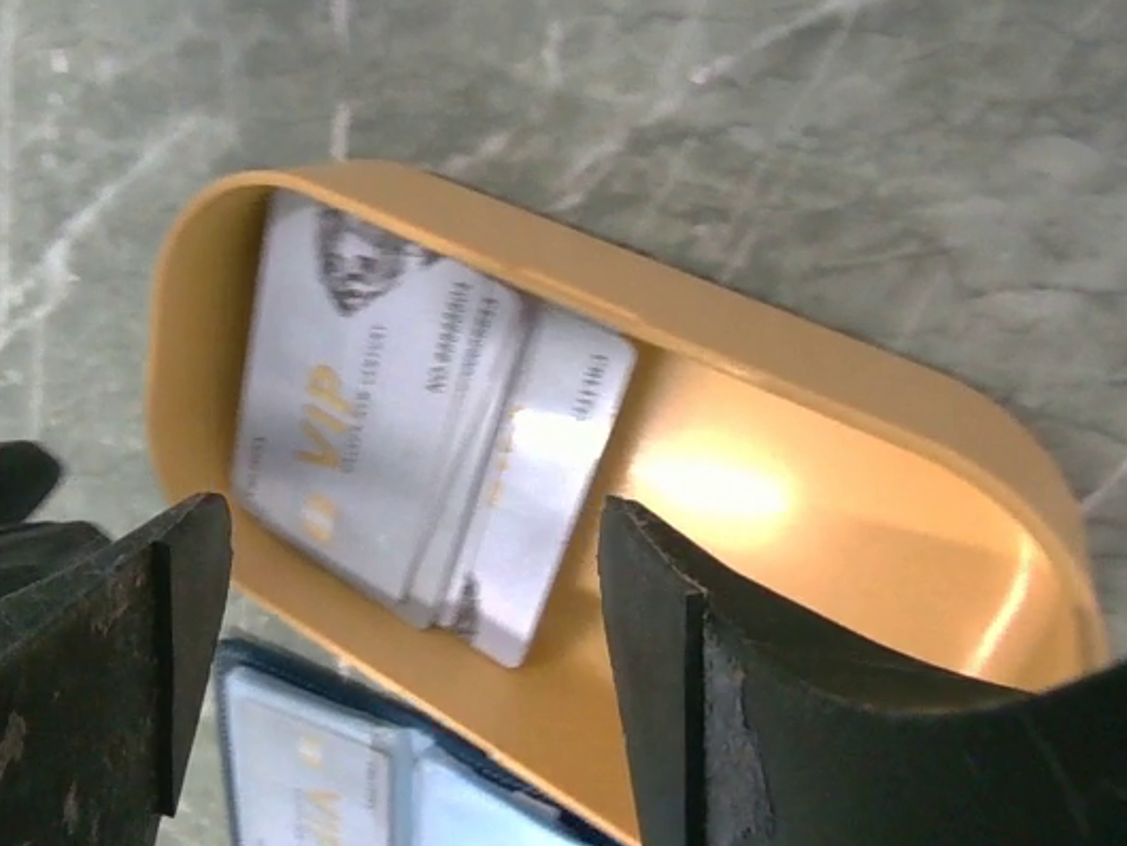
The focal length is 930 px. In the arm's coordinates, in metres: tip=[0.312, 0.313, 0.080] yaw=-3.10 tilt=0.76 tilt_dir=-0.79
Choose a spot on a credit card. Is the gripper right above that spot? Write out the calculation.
Credit card: at (579, 358)
Where the gripper would land: (546, 433)
Gap right in the image ≈ 0.007 m
Gap up in the image ≈ 0.017 m
Image right, in the arm's axes = (cos(yaw), sin(yaw)) = (cos(-3.10), sin(-3.10)) = (-0.999, -0.042)
Image up, in the arm's axes = (-sin(yaw), cos(yaw)) = (0.042, -0.999)
Move = gap right × image right + gap up × image up = 0.007 × (-0.999, -0.042) + 0.017 × (0.042, -0.999) = (-0.006, -0.017) m
New position = tip + move = (0.312, 0.313) + (-0.006, -0.017) = (0.306, 0.296) m
Distance to move = √((-0.006)² + (-0.017)²) = 0.018 m
Lined up (within 0.02 m)? 0.018 < 0.02, so yes
